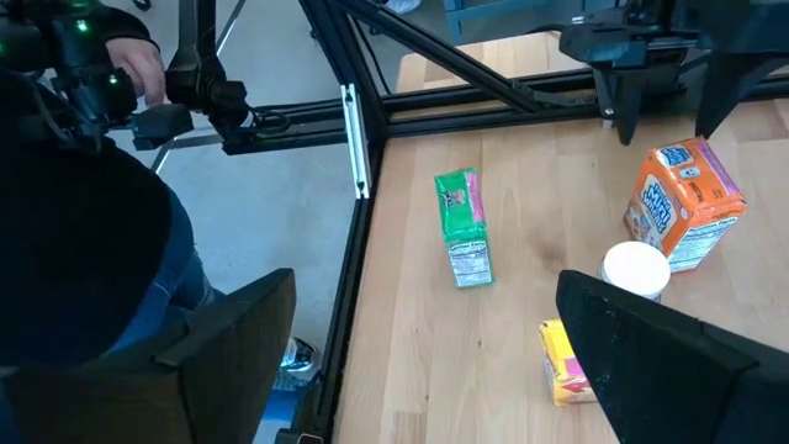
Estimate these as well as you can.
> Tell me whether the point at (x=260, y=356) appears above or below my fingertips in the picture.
In the picture, the point at (x=260, y=356) is below the fingertips.
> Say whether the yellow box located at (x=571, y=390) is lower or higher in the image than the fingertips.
In the image, the yellow box located at (x=571, y=390) appears lower than the fingertips.
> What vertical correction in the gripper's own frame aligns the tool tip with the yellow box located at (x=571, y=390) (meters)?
Move the gripper 0.178 meters down.
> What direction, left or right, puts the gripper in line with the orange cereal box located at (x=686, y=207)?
Should be right.
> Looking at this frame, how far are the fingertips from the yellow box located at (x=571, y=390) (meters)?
0.265 meters away.
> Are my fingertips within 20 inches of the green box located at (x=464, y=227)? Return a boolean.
True
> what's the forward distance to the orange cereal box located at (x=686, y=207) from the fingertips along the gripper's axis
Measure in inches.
7.6 inches more.
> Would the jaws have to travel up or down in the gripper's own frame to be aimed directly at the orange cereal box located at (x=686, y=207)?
Move the gripper down.
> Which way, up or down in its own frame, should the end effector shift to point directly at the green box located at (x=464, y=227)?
It's down.
